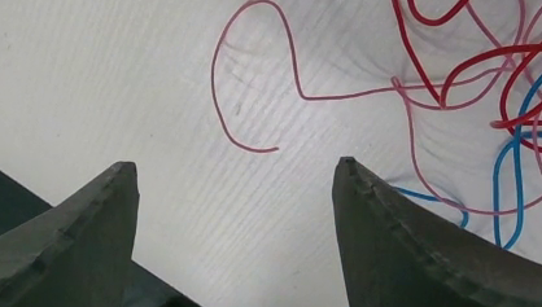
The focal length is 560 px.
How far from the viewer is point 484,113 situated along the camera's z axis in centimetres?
21.1

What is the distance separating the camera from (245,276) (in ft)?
1.105

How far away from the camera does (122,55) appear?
25.6 cm

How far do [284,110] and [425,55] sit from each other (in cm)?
6.7

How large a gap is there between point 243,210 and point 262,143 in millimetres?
52

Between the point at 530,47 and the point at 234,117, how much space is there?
0.126m

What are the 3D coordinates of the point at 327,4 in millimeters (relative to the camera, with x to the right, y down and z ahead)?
(20, -55, 203)

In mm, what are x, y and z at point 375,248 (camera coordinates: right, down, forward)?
(19, 17, 105)

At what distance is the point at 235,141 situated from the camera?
0.266 metres

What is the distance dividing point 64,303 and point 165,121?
195mm

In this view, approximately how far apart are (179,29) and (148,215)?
138 mm

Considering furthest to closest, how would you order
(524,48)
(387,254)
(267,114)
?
(267,114) > (524,48) > (387,254)

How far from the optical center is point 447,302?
0.071 meters

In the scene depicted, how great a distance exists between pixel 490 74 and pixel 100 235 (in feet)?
0.496

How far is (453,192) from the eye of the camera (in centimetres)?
24.0

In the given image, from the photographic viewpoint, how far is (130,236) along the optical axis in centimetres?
13.6

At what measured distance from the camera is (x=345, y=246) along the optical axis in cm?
13.6

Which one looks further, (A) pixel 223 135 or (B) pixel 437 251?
(A) pixel 223 135

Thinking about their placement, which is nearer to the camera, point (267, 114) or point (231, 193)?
point (267, 114)

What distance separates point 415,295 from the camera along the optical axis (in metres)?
0.083

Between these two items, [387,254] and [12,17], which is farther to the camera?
[12,17]

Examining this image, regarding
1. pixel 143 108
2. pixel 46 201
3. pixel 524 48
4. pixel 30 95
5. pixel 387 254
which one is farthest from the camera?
pixel 46 201

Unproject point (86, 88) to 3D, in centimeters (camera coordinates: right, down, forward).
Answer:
(-9.6, -3.4, 28.0)
